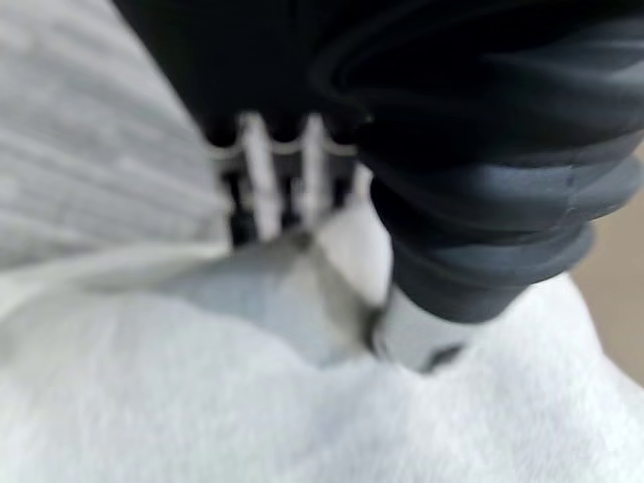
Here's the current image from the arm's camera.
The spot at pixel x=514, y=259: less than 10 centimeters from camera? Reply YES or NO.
YES
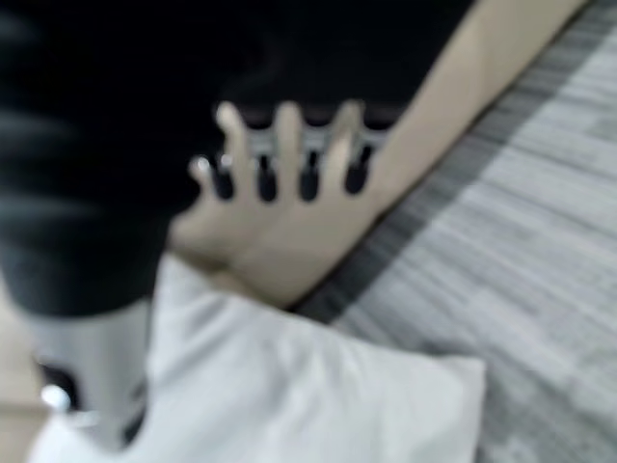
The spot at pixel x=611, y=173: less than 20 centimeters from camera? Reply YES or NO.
NO
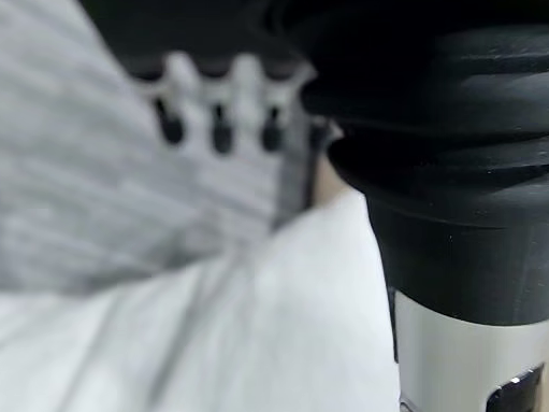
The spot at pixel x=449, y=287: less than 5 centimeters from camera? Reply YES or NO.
NO
